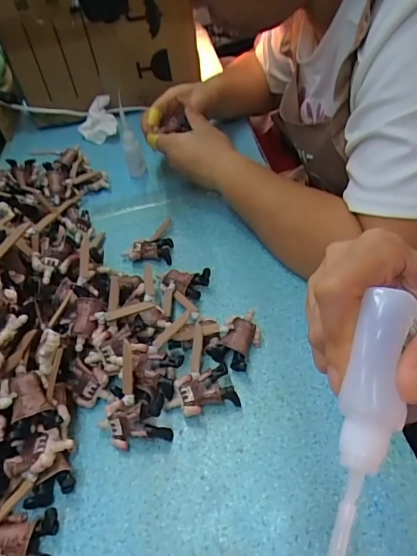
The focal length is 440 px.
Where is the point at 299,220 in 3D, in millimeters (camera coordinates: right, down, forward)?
(89, -56, 425)

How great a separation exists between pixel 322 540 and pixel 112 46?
2.070 ft

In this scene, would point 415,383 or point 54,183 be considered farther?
point 54,183

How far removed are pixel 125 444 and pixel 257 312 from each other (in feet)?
0.570

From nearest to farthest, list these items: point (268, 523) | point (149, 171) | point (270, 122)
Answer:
1. point (268, 523)
2. point (149, 171)
3. point (270, 122)

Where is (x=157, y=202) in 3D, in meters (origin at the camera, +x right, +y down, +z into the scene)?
(-0.069, -0.102, 0.590)

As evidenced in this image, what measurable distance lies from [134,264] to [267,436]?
0.252m

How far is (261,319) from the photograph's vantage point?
0.426m

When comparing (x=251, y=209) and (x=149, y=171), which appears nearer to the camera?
(x=251, y=209)

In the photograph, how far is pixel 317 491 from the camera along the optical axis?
307mm

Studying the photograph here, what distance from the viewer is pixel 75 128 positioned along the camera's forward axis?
741 millimetres

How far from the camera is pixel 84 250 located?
1.460ft

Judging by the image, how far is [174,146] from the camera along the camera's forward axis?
51.4 cm

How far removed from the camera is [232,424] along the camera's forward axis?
13.88 inches

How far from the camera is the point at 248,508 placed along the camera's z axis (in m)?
0.305

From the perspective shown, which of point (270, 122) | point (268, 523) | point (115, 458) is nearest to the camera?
point (268, 523)

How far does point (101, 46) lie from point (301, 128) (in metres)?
0.331

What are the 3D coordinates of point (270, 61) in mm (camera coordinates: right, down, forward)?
(101, -354, 713)

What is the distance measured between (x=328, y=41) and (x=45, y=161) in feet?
1.372

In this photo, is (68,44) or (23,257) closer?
(23,257)

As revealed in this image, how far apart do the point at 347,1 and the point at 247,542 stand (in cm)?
48.6

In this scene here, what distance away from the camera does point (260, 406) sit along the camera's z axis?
14.20 inches

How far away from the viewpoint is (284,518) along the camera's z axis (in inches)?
11.69
